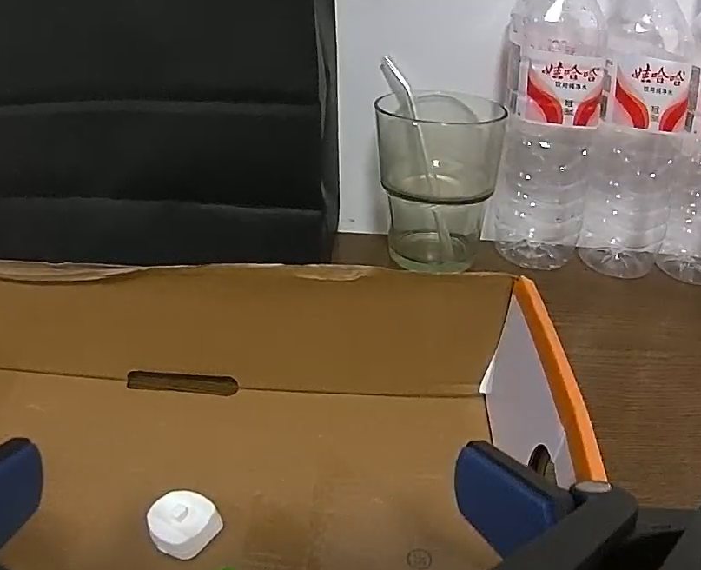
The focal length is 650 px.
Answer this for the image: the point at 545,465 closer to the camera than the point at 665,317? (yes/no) yes
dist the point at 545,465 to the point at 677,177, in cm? 27.2 centimetres
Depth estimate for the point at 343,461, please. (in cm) 28.0 centimetres
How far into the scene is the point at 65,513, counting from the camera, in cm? 24.4 centimetres
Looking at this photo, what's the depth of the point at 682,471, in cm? 27.7 centimetres
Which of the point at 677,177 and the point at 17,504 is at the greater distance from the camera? the point at 677,177
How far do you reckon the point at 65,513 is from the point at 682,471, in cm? 28.6 centimetres
